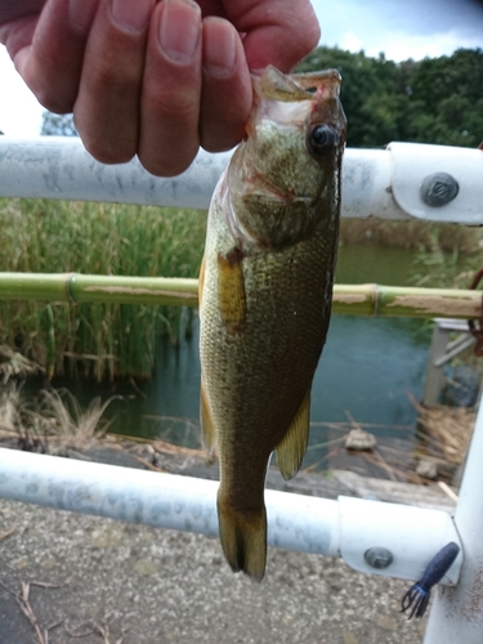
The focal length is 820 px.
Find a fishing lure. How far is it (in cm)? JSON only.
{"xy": [429, 581], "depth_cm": 51.6}
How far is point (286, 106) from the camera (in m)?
0.42
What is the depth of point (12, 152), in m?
0.48
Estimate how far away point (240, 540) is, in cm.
47.1
